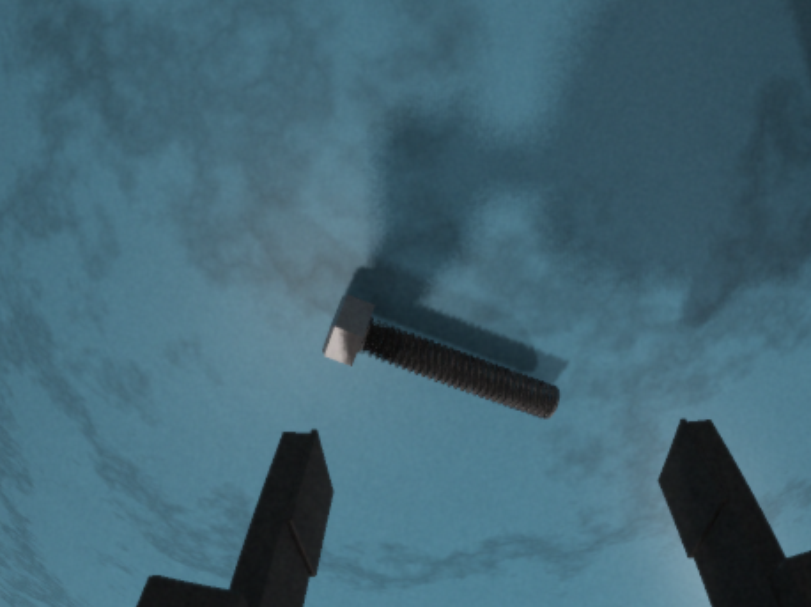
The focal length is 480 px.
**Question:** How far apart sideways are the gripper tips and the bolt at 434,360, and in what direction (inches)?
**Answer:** I'd say 0.6 in left.

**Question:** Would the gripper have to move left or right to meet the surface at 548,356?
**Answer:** I'd say right.

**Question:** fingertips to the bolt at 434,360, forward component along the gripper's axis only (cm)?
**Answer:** 2.8 cm more.

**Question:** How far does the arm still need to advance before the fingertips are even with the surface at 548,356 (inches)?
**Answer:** About 1.5 in, forward only.

